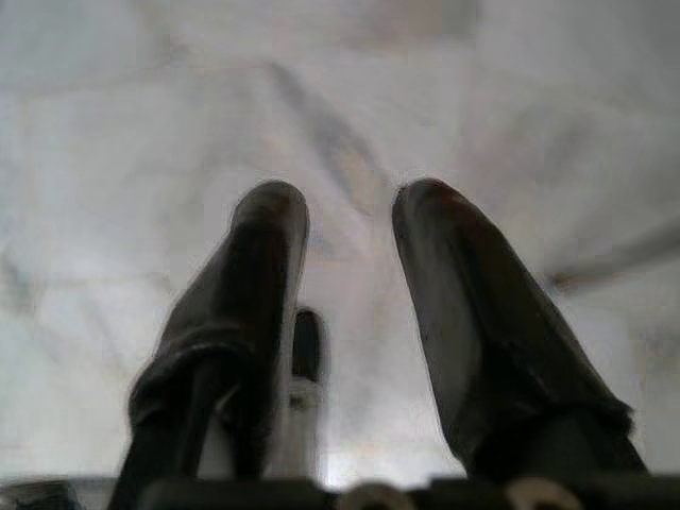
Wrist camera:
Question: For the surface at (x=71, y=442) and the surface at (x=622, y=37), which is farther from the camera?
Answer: surface at (x=622, y=37)

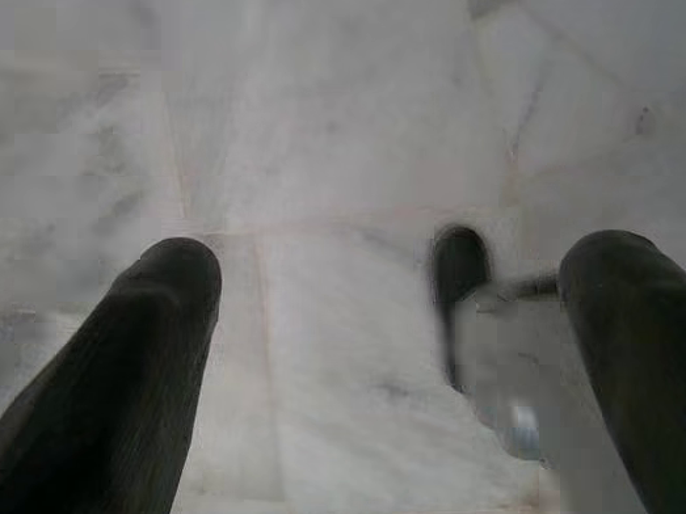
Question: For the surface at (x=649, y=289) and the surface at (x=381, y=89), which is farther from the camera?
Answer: surface at (x=381, y=89)

